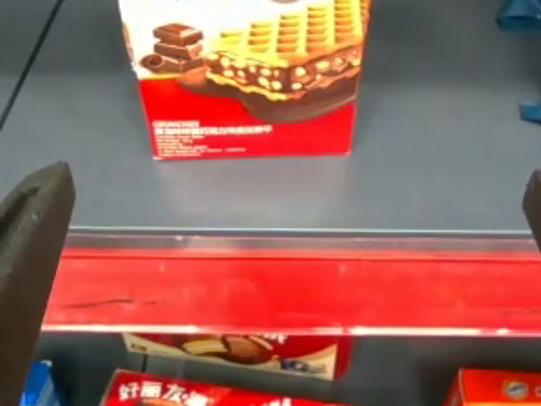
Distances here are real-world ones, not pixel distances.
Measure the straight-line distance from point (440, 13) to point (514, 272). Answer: About 188 millimeters
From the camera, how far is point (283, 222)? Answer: About 255 millimeters
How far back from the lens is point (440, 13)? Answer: About 368 millimeters
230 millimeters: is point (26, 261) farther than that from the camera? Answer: No
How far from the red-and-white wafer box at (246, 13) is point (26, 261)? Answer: About 156 millimeters
